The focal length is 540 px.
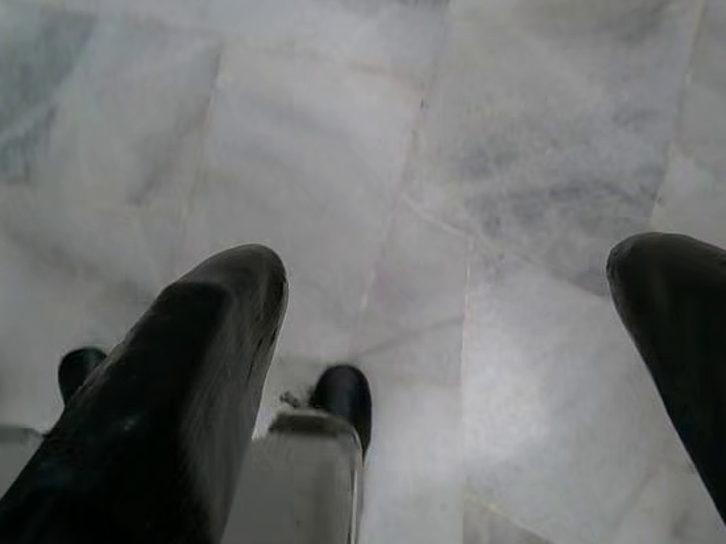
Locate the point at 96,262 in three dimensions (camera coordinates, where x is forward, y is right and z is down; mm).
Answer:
(640, -318, -11)

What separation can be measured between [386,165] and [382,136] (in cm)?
3.6

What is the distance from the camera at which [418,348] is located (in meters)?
0.62

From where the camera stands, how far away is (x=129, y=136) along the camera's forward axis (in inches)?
25.52

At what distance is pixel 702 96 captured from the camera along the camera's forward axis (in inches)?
25.49

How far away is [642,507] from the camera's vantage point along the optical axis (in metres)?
0.60

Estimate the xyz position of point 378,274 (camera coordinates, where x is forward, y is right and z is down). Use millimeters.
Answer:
(628, 19, 3)

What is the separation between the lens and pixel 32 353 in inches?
24.74

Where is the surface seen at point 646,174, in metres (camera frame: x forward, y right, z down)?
(0.640, 0.350, -0.121)

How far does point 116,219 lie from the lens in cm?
64.3

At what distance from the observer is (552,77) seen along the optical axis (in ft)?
2.13

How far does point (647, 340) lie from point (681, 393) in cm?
1.1

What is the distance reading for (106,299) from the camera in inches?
25.04

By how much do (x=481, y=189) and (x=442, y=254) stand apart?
95 mm

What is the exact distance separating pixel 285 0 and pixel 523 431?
1.949 feet

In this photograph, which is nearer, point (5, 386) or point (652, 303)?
point (652, 303)

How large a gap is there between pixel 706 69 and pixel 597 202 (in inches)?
8.87

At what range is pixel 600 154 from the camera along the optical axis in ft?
2.10

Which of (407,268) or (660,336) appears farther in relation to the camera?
(407,268)

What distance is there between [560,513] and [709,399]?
616mm
